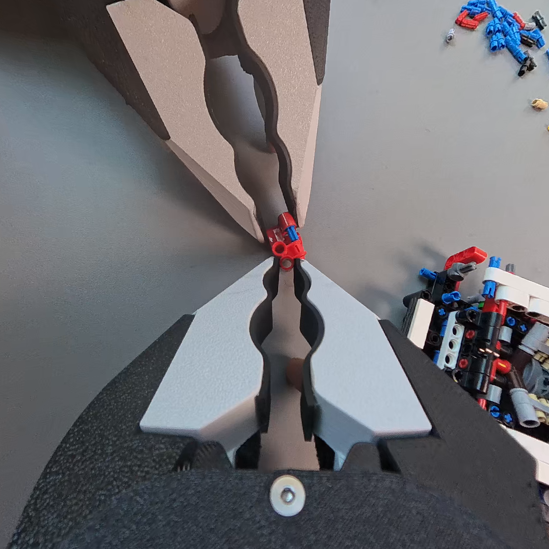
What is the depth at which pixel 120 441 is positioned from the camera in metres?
0.061

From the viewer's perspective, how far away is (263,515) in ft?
0.149

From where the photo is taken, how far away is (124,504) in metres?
0.048

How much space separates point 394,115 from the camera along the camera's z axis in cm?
20.9

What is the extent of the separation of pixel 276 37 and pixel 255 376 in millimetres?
122

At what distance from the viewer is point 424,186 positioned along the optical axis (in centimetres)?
19.8

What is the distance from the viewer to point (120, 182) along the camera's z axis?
0.162 meters

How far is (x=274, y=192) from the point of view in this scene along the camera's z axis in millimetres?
176

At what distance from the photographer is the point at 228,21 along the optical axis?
0.137m

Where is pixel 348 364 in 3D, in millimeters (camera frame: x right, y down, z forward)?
(20, 24, 77)

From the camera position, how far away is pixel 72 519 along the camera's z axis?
0.163ft

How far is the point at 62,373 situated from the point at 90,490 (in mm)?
99

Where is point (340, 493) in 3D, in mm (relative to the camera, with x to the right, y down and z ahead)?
(11, 37, 47)

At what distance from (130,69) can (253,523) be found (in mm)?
137

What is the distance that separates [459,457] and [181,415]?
5.8cm

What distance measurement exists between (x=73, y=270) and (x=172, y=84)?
0.309 feet

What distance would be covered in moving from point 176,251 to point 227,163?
53 millimetres

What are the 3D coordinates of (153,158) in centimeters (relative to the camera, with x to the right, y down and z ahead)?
(-6.5, -6.2, 16.8)
